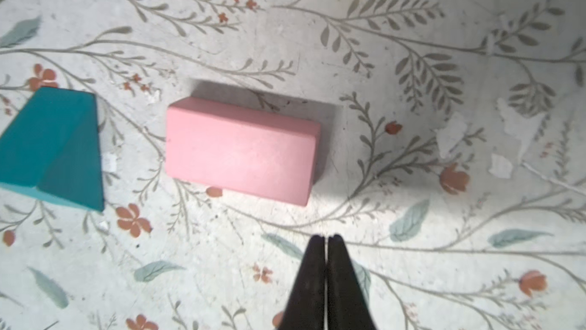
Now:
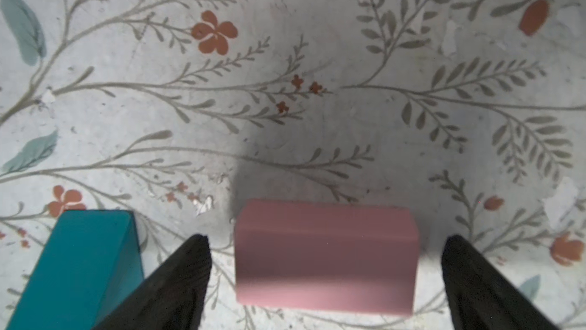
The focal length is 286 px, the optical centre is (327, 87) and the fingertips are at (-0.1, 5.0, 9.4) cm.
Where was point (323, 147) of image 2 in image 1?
[254, 57]
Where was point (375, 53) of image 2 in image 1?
out of view
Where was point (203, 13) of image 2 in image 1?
out of view
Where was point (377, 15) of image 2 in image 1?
out of view
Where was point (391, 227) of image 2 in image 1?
[298, 129]
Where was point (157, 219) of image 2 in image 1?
[114, 104]
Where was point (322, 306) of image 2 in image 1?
[233, 186]
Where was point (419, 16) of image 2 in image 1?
out of view
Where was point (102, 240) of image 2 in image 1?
[66, 112]
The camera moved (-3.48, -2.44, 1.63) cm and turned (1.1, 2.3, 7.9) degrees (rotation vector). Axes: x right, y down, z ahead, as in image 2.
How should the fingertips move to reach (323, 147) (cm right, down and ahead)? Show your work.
Match in image 1: (254, 57)
Lens distortion: small
Without the rotation = (254, 57) rotated by (-1.1, -2.3, -7.9) degrees = (239, 73)
Parallax in x = 239 - 323 = -84 px
Pixels from centre = 239 - 327 = -88 px
Depth = (focal length * move right - pixels from centre * move ahead) / parallax = (286 * (-3.48) - (-88) * 1.63) / (-84) = (-995.28 - (-143.44)) / (-84) = -851.84 / (-84) = 10.1 cm
Right of the camera = (x - centre x) * depth / focal length = (323 - 327) * 10.1 / 286 = -0.1 cm
Down from the camera = (y - centre y) * depth / focal length = (147 - 87) * 10.1 / 286 = 2.1 cm
Offset = (right, down, depth) - fingertips = (-0.1, 2.1, 10.1) - (-0.1, 5.0, 9.4) = (0.0, -2.9, 0.7) cm
If I closed now, would that point be between the fingertips? no
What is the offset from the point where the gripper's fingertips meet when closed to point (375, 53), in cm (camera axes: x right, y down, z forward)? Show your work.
Match in image 1: out of view, so can't triangulate
Estimated depth ≈ 9.3 cm
Right of the camera = (x - centre x) * depth / focal length = (375 - 327) * 9.3 / 286 = 1.6 cm
Down from the camera = (y - centre y) * depth / focal length = (53 - 87) * 9.3 / 286 = -1.1 cm
Offset = (right, down, depth) - fingertips = (1.6, -1.1, 9.3) - (-0.1, 5.0, 9.4) = (1.7, -6.1, -0.1) cm
If I closed now, would that point be between the fingertips? no
